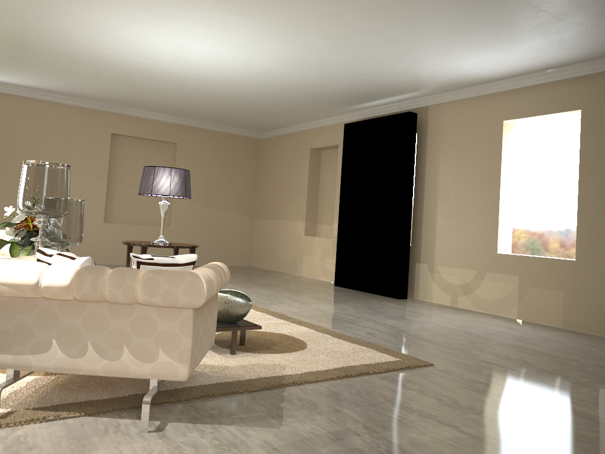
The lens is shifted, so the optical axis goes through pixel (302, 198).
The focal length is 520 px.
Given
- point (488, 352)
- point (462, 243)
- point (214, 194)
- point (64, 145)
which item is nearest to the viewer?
point (488, 352)

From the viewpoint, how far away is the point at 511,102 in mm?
5232

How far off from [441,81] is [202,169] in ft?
14.6

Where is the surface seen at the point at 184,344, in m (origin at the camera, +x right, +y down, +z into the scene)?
(-0.43, 0.52, 1.89)

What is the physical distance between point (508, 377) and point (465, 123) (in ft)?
11.2

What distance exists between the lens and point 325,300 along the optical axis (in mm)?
5449

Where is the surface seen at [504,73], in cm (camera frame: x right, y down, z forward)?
(197, -122, 509)

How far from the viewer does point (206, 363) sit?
267cm

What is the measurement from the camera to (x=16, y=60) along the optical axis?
579 cm

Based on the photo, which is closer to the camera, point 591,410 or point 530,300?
point 591,410

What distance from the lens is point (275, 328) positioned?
369cm

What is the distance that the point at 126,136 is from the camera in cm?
803

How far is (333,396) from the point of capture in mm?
2322

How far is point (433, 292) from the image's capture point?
583cm

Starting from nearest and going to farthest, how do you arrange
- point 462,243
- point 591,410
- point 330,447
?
1. point 330,447
2. point 591,410
3. point 462,243

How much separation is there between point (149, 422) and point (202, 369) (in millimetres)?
649

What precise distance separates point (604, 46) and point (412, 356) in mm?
3024

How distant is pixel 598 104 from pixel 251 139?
575cm

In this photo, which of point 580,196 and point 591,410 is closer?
point 591,410

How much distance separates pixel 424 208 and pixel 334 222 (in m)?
1.67

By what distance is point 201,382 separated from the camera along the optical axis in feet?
7.71

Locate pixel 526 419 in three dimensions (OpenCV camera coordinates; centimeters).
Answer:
(94, 92, 220)

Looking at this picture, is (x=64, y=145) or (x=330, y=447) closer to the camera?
(x=330, y=447)
